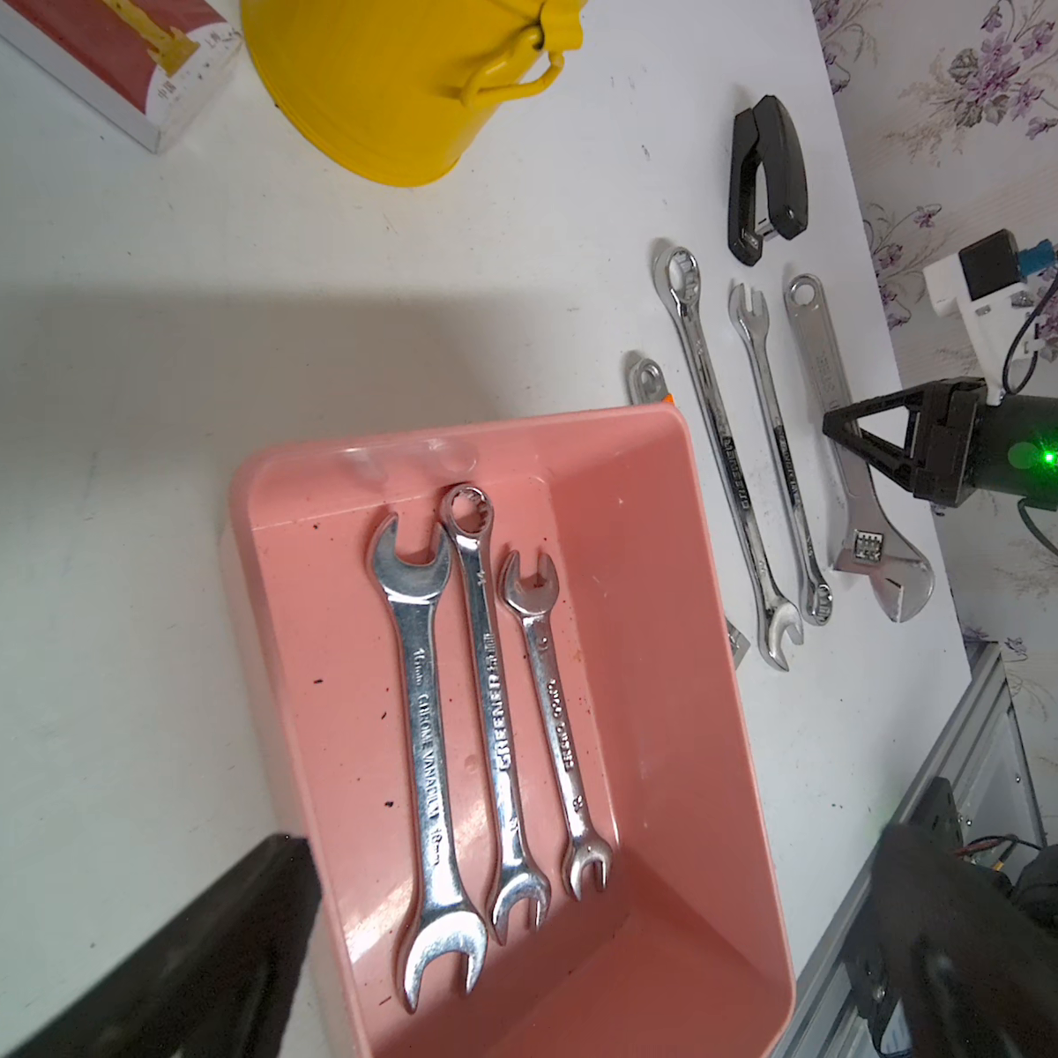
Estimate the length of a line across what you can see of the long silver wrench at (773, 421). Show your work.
Actual size ≈ 23.5 cm
Edges: (742, 284), (819, 625)
Apparent size = sqrt((819 - 742)^2 + (625 - 284)^2) = 350 px
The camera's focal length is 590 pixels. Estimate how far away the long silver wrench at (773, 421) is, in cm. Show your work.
Depth = focal length * actual size / apparent size = 590 * 23.5 / 350 = 39.6 cm
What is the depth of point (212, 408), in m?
0.200
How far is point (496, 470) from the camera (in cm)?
25.4
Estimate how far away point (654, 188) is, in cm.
37.0
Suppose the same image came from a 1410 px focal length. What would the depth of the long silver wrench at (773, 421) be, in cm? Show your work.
Depth = focal length * actual size / apparent size = 1410 * 23.5 / 350 = 94.7 cm
